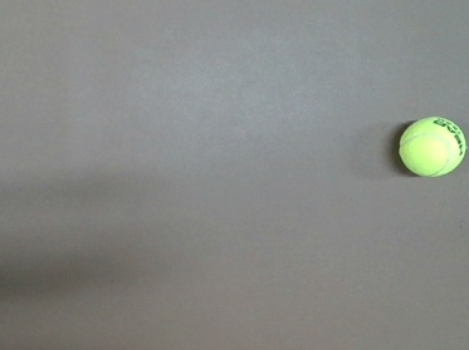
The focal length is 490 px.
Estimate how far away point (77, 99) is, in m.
0.557
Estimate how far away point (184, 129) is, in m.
0.564
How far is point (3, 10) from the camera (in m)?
0.540
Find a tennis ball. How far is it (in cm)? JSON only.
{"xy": [434, 142], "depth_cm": 51.4}
